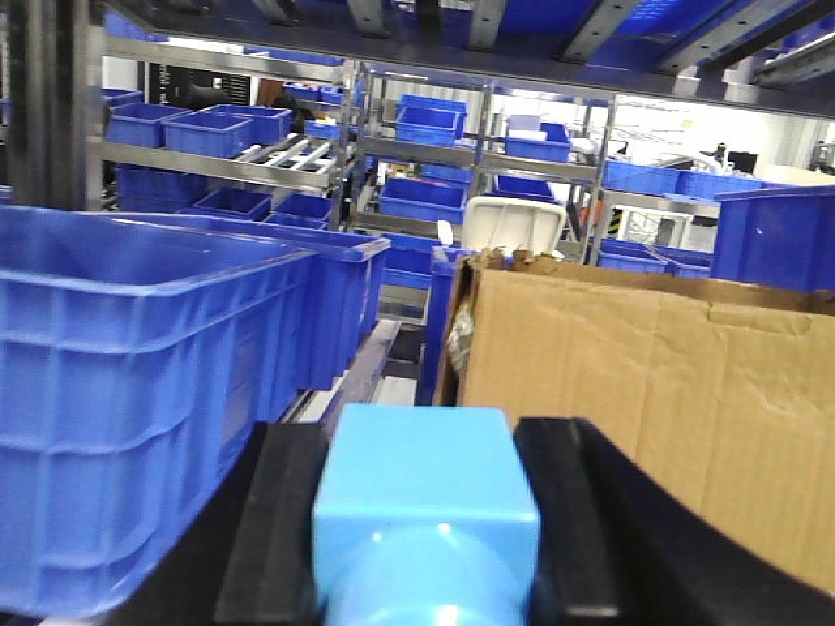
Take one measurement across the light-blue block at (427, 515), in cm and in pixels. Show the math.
True size ≈ 2.9 cm
Edge pixels: (313, 515), (538, 515)
Size in the image = 538 − 313 = 225 px
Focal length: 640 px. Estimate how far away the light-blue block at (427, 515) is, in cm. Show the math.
Depth = focal length × true size ÷ size in the image = 640 × 2.9 ÷ 225 = 8.2 cm
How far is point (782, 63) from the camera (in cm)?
96.2
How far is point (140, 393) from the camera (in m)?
0.314
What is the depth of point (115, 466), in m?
0.310
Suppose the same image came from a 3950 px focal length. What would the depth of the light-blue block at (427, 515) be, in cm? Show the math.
Depth = focal length × true size ÷ size in the image = 3950 × 2.9 ÷ 225 = 50.9 cm
